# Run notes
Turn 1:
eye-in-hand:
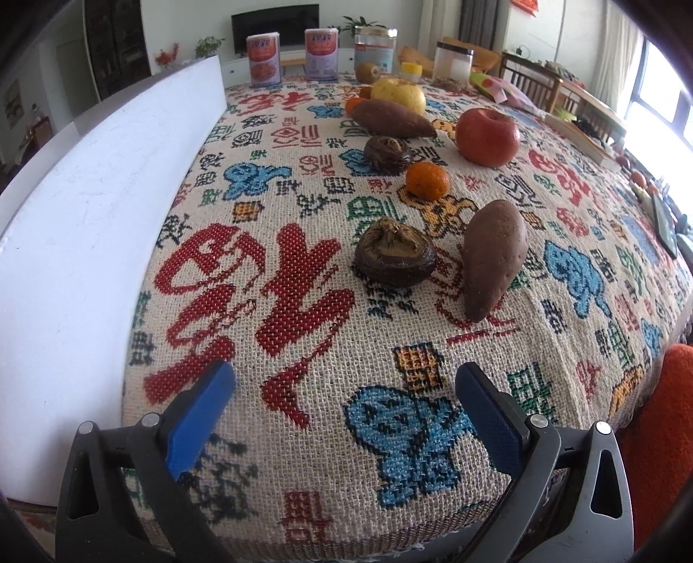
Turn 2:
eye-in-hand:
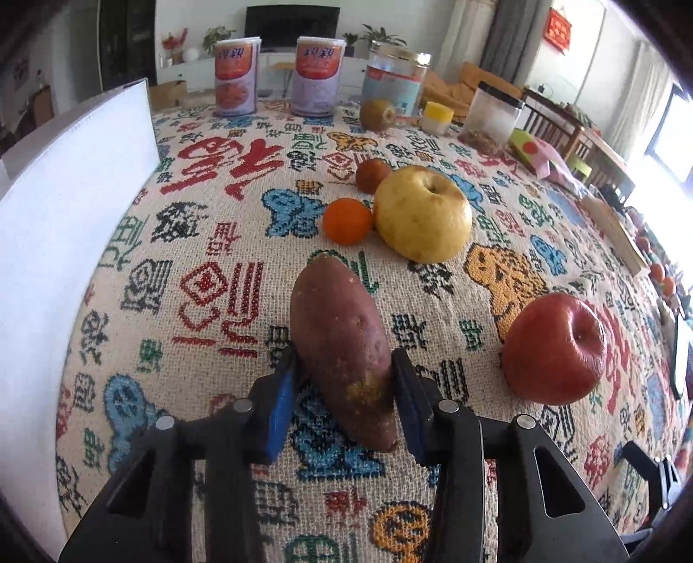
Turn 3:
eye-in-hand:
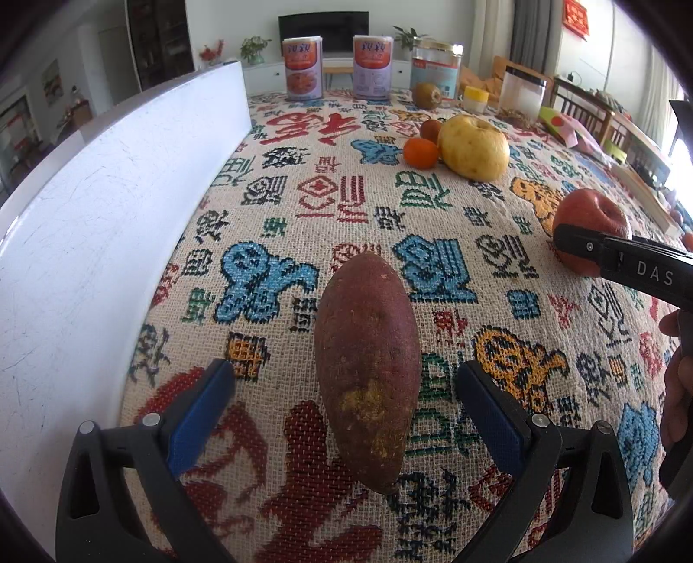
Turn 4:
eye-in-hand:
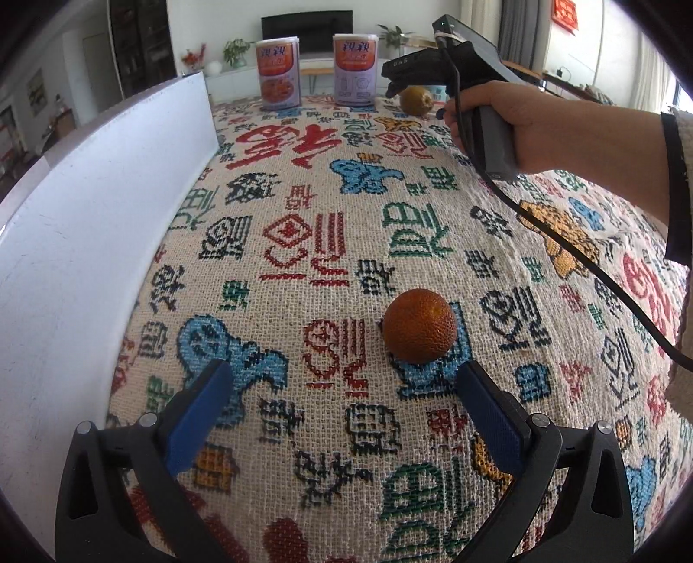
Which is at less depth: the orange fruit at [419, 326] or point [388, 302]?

the orange fruit at [419, 326]

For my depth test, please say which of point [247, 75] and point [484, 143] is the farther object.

point [247, 75]

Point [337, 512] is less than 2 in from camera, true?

no

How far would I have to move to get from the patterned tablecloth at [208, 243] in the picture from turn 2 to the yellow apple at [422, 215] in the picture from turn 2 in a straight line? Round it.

5 in

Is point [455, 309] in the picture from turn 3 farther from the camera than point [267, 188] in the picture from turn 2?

no

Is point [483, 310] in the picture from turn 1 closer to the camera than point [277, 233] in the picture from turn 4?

yes

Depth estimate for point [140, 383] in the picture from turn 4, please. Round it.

4 in

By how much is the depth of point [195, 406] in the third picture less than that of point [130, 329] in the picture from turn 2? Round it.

2 in

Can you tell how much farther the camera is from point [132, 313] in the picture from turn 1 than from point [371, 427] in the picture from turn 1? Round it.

1 in

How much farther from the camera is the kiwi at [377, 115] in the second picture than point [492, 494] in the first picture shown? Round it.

8 in

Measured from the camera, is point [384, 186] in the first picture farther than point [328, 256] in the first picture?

yes

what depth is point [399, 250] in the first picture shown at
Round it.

5 in

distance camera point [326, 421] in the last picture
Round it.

4 in

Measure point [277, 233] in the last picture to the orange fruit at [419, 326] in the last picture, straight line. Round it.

4 in

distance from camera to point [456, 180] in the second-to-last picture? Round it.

8 in

